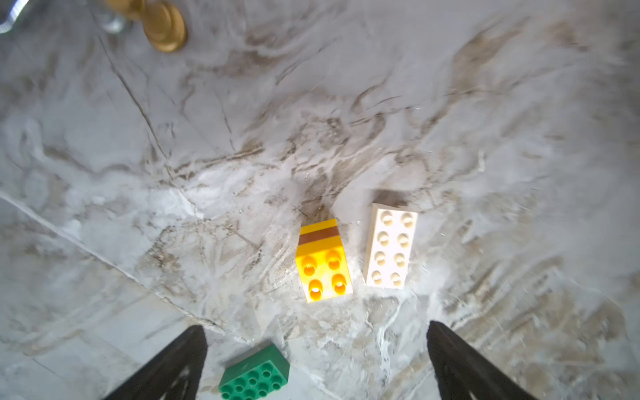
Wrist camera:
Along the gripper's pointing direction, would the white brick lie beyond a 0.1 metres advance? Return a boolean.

False

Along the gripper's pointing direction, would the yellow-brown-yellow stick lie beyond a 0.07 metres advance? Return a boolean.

False

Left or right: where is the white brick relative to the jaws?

Right.

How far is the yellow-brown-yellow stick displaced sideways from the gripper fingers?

Right by 0.006 metres.

